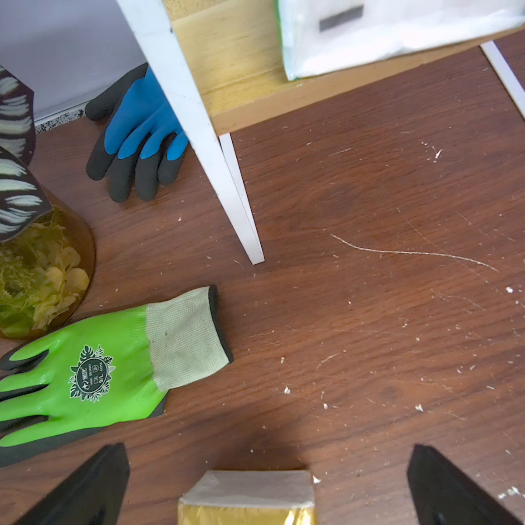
Operator: where's the vase relative to the fingertips? xyz in cm, axes x right, y down, z forward
Robot: [-19.4, -4.3, 13.2]
